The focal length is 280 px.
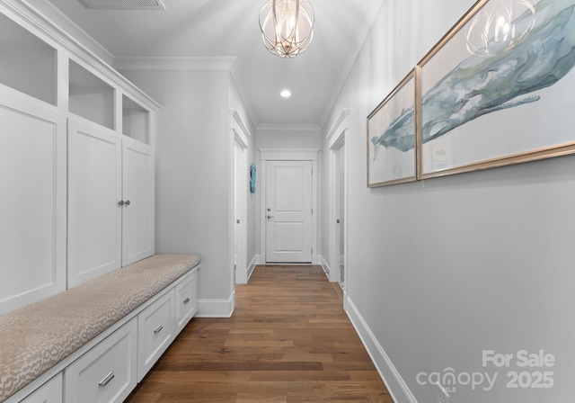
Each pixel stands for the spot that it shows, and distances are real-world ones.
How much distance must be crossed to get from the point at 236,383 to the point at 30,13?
2.39 metres

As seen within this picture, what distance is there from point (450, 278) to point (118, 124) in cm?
243

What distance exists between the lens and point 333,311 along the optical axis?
306cm

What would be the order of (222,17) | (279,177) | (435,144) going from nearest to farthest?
1. (435,144)
2. (222,17)
3. (279,177)

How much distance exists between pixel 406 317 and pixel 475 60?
1.27 meters

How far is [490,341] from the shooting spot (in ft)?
3.13

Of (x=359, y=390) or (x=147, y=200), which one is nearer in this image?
(x=359, y=390)

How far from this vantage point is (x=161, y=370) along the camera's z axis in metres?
2.00

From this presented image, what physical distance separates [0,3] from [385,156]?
6.99 feet

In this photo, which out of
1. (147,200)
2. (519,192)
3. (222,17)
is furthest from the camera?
(147,200)

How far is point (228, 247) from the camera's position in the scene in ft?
9.48

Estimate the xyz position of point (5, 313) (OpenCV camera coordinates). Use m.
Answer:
(-1.31, 0.52, 1.32)

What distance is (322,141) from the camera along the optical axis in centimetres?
508

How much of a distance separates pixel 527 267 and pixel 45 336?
67.1 inches

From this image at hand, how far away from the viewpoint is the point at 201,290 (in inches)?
113

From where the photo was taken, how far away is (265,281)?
13.7ft

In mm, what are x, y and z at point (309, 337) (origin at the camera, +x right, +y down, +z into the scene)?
(192, 1189, 2482)

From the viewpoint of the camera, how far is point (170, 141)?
287 centimetres

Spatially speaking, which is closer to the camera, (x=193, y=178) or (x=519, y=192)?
(x=519, y=192)

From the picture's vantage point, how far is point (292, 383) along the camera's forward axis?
73.4 inches

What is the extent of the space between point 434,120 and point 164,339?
2272 mm

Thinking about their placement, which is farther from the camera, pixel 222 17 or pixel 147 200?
pixel 147 200

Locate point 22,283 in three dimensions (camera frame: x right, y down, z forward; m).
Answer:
(-1.32, 0.41, 1.42)
